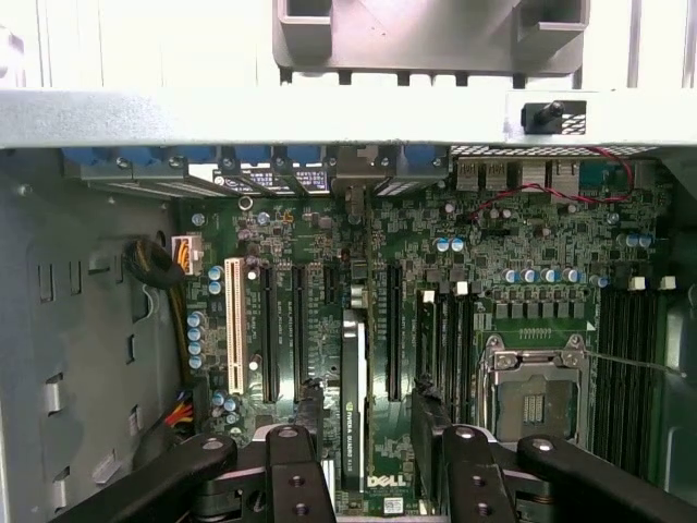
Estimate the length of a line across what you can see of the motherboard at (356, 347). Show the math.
True size ≈ 31.5 cm
Opposite edges: (191, 374), (660, 300)
Size in the image = √((660 - 191)² + (374 - 300)²) = 475 px
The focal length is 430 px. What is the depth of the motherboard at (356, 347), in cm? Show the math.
Distance = focal length · true size / size in the image = 430 · 31.5 / 475 = 28.5 cm
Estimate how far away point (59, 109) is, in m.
0.121
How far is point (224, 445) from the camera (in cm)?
9.7
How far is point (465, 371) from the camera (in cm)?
28.5
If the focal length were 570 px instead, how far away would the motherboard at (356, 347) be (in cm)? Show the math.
Distance = focal length · true size / size in the image = 570 · 31.5 / 475 = 37.8 cm
